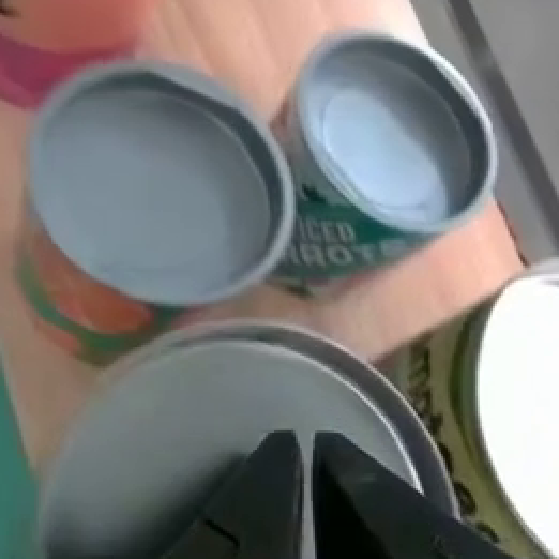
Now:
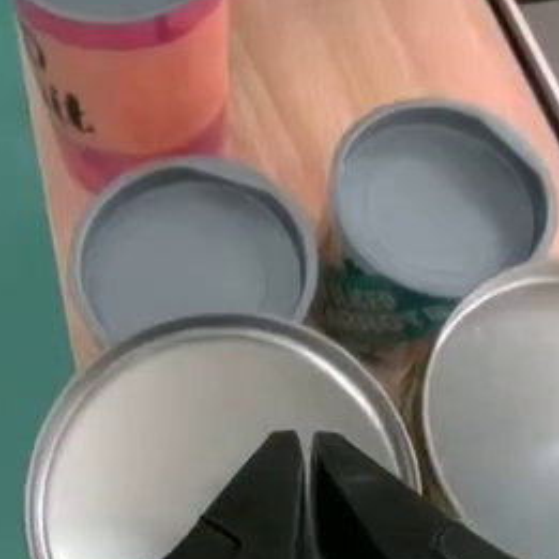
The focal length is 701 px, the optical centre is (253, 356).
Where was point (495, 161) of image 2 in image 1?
[436, 102]
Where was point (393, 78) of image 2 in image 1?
[301, 2]
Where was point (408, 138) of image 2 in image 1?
[357, 67]
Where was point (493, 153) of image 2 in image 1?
[433, 93]
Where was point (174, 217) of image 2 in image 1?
[133, 127]
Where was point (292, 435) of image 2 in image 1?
on the gripper
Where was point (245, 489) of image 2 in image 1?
on the gripper
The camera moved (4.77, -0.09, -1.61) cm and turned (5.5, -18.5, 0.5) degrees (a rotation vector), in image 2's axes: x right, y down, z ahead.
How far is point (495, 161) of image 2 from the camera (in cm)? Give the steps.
Same point in image 1: (436, 102)
Lens distortion: small
Corrected for the turn = (436, 102) rotated by (-5.5, 18.5, -0.5) degrees = (697, 141)
Disparity in x = 697 − 495 = 202 px
Pixels from centre = 697 − 253 = 444 px
Depth = (focal length × move right − pixels from centre × move ahead) / disparity = (701 × 4.77 − 444 × (-1.61)) / 202 = (3343.77 − (-714.84)) / 202 = 4058.61 / 202 = 20.1 cm
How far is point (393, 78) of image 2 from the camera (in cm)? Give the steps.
Same point in image 1: (301, 2)
Lens distortion: small
Corrected for the turn = (301, 2) rotated by (-5.5, 18.5, -0.5) degrees = (532, 59)
Disparity in x = 532 − 393 = 139 px
Pixels from centre = 532 − 253 = 279 px
Depth = (focal length × move right − pixels from centre × move ahead) / disparity = (701 × 4.77 − 279 × (-1.61)) / 139 = (3343.77 − (-449.19)) / 139 = 3792.96 / 139 = 27.3 cm
